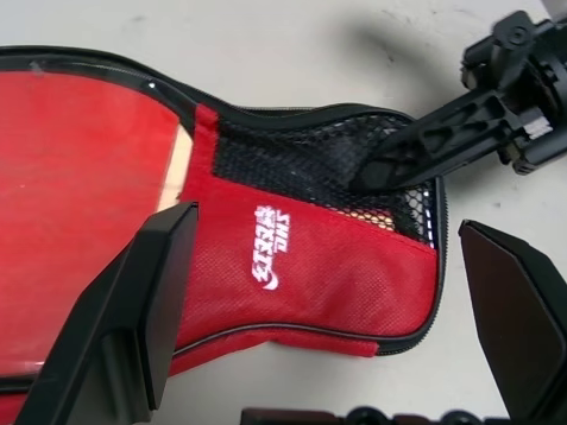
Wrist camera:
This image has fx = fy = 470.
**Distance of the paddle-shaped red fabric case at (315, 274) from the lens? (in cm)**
20.7

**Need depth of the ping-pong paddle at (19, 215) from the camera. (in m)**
0.201

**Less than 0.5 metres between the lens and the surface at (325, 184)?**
yes

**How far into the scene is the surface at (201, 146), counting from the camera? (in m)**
0.233

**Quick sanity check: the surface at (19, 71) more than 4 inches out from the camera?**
yes

